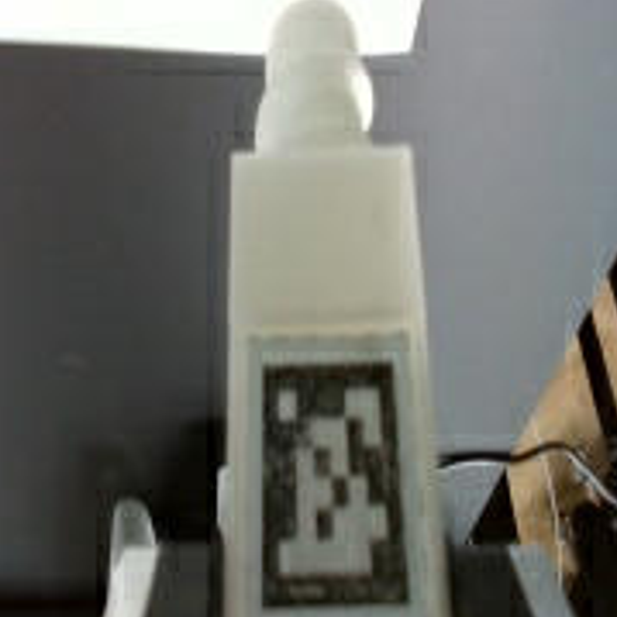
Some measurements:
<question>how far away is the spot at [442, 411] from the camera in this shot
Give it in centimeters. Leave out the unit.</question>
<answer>35.5</answer>
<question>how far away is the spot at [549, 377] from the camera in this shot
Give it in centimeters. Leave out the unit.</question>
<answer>34.7</answer>
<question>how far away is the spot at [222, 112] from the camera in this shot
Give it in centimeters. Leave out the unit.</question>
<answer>21.8</answer>
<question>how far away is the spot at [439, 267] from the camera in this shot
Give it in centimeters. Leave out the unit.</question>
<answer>28.0</answer>
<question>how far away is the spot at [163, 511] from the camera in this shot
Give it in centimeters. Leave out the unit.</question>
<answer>38.5</answer>
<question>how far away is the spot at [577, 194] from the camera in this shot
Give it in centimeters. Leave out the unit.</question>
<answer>26.5</answer>
